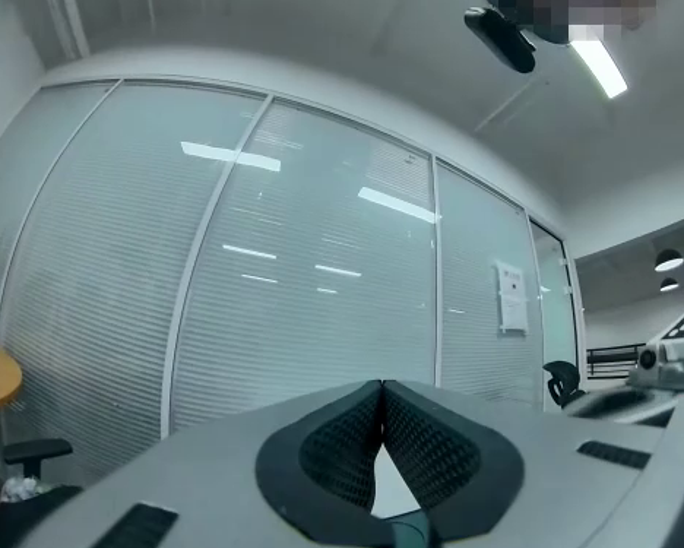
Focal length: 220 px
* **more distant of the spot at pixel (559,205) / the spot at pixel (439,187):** The spot at pixel (559,205)
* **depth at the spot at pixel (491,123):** 1.78 m
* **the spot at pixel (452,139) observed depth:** 1.59 m
